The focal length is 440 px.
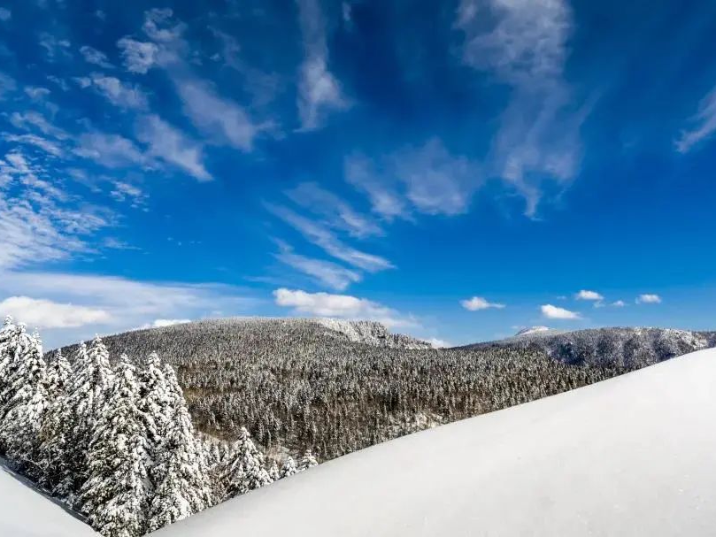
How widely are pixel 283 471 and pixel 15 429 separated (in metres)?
30.3

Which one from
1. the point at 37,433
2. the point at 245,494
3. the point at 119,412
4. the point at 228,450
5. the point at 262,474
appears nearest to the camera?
the point at 245,494

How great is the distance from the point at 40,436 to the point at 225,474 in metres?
21.5

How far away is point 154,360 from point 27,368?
10673 mm

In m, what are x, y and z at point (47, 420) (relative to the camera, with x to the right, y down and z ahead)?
(-19.14, 9.41, 29.21)

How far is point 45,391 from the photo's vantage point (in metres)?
30.7

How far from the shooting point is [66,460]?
28098 mm

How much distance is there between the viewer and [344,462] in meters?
12.0

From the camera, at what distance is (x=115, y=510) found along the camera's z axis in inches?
878

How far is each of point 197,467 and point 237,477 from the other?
19.0 meters

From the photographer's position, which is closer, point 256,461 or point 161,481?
point 161,481

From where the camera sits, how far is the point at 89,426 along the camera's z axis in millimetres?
24963

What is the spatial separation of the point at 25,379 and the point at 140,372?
979cm

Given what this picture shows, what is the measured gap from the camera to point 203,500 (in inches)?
1113

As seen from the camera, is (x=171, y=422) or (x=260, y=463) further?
(x=260, y=463)

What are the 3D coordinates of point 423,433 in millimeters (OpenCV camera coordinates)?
(1934, 4743, 12596)

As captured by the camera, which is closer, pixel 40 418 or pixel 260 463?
pixel 40 418

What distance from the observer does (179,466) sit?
83.4ft

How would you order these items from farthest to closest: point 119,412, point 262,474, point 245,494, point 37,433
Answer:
point 262,474 > point 37,433 > point 119,412 > point 245,494

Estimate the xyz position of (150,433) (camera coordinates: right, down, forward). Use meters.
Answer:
(-11.18, 8.90, 25.02)

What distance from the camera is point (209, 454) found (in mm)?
55771

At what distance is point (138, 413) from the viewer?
80.0ft

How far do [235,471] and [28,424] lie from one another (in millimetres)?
20384
